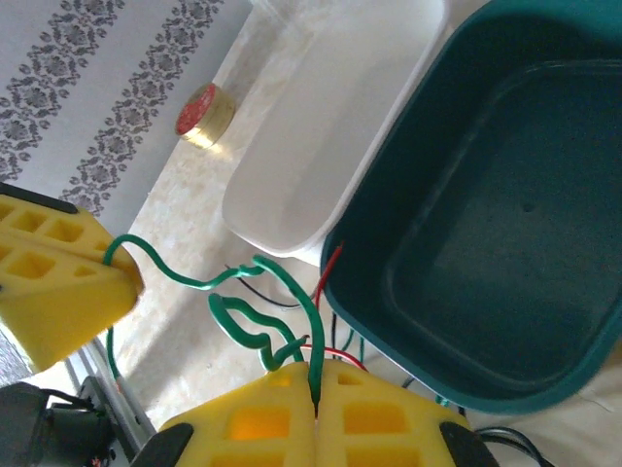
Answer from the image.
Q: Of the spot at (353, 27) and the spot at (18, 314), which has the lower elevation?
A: The spot at (353, 27).
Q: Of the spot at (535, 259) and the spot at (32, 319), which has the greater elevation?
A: The spot at (32, 319).
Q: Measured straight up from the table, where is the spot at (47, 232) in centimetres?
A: About 21.7 centimetres.
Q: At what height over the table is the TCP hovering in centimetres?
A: About 17.1 centimetres.
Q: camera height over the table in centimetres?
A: About 24.9 centimetres.
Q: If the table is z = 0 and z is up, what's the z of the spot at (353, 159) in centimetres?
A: About 0.0 centimetres.
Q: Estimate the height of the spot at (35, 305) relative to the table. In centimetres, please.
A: About 21.5 centimetres.
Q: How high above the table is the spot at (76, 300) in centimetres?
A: About 20.5 centimetres.
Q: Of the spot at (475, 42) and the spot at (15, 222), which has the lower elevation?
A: The spot at (475, 42).
